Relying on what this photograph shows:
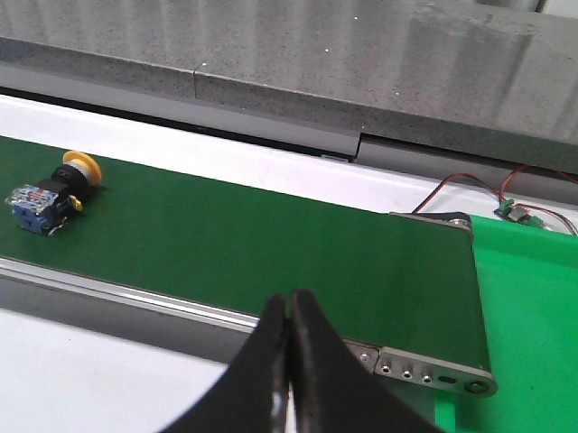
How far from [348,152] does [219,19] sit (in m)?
0.33

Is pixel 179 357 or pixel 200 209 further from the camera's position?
pixel 200 209

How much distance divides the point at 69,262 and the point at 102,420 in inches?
4.75

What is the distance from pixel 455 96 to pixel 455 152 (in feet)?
0.25

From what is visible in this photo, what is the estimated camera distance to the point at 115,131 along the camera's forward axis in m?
0.63

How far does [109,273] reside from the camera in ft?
1.13

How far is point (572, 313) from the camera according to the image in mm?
437

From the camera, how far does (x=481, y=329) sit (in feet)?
1.09

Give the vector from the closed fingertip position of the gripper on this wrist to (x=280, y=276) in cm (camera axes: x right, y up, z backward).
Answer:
(-0.8, -2.5, -24.1)

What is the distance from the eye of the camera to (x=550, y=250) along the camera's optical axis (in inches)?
18.97

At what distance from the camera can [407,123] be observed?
0.55 meters

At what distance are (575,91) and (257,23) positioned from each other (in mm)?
494

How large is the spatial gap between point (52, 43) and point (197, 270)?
17.35 inches

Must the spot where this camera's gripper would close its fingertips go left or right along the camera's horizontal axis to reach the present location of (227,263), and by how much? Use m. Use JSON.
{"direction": "left", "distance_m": 0.051}

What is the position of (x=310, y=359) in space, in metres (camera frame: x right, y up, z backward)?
(0.004, -0.028, -0.081)

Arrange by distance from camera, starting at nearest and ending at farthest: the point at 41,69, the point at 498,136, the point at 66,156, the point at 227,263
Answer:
the point at 227,263
the point at 66,156
the point at 498,136
the point at 41,69

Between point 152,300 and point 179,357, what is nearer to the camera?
point 152,300

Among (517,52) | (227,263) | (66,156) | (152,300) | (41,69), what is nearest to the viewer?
(152,300)

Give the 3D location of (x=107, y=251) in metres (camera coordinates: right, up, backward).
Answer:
(-0.144, -0.037, -0.362)

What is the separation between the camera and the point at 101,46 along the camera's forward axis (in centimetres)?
61.0

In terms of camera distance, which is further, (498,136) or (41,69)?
(41,69)

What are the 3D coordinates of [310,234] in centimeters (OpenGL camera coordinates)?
(2.2, -2.6, -39.7)

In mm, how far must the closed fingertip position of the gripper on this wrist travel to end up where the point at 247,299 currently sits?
226

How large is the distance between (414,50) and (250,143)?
0.32 meters

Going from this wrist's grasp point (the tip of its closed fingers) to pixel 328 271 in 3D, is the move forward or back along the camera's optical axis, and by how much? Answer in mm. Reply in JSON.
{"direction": "forward", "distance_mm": 249}

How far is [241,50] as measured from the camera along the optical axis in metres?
0.65

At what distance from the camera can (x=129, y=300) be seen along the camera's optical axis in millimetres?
342
